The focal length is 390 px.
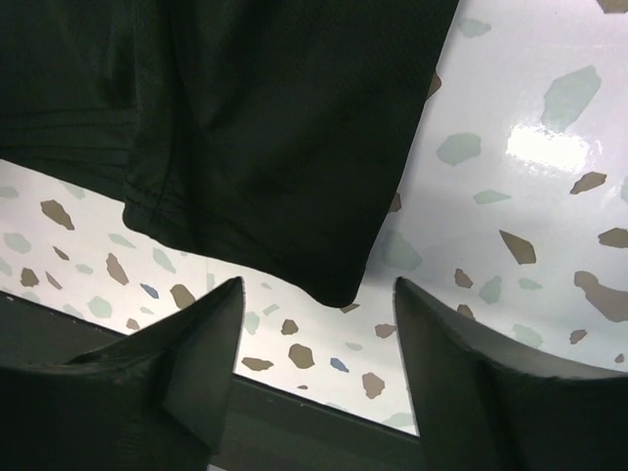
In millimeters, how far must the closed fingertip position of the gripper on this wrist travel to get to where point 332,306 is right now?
25

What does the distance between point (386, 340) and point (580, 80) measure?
0.418ft

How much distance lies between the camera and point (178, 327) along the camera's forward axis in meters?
0.10

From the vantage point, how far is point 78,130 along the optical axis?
0.16 m

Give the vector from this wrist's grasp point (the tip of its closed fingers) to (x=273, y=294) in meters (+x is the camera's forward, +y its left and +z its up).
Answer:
(0.039, 0.022, -0.008)

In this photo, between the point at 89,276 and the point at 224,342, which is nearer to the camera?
the point at 224,342

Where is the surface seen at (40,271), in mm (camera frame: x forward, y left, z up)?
(229, 169, -18)

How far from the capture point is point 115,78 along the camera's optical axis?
13.8cm

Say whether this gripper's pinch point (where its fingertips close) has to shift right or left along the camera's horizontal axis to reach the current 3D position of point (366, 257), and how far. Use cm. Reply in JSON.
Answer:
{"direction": "right", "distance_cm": 2.0}

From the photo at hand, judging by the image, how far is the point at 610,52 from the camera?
105mm

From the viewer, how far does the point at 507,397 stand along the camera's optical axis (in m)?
0.06

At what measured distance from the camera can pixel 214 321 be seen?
10.9cm

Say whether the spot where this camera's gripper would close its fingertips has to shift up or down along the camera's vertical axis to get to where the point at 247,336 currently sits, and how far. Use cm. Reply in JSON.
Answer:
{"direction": "down", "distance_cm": 3.4}

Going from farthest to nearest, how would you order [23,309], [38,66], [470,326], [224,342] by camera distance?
[23,309]
[38,66]
[224,342]
[470,326]

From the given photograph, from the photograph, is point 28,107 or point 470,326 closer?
point 470,326

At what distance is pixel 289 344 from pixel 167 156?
11.5 cm

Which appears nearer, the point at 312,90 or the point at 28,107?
the point at 312,90

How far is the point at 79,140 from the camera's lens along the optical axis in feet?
0.54

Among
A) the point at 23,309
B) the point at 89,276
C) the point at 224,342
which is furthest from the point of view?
the point at 23,309

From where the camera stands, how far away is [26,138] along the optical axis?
172mm

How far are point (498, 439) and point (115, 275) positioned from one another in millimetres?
207

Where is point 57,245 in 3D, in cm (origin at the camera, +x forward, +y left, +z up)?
(21.2, 14.7, -0.2)

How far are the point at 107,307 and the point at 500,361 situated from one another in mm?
229

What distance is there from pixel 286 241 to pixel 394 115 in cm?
6.6

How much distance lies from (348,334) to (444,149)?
3.95 inches

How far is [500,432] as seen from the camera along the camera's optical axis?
0.209 feet

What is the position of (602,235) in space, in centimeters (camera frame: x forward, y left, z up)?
(13.2, -9.7, 0.2)
